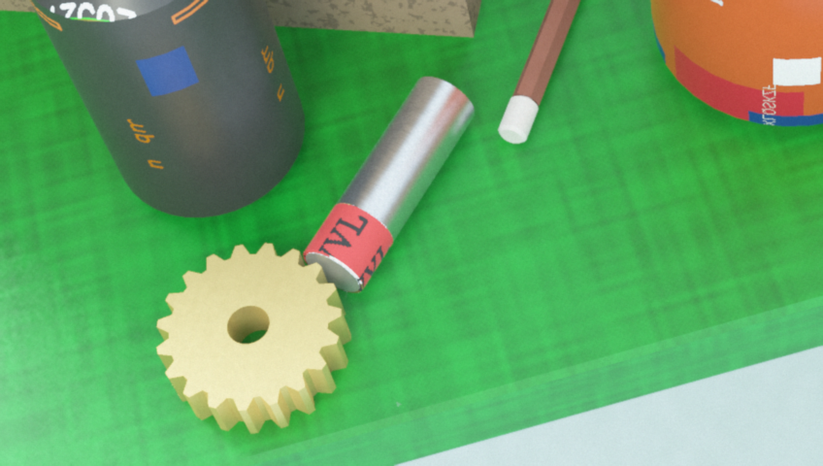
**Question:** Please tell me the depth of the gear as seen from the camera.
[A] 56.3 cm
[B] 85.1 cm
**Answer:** [A]

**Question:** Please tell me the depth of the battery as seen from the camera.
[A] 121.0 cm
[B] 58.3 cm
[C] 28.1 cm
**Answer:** [B]

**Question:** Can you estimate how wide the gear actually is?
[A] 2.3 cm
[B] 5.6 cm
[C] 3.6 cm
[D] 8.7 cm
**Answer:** [B]

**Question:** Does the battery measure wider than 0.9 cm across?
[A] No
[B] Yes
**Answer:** [B]

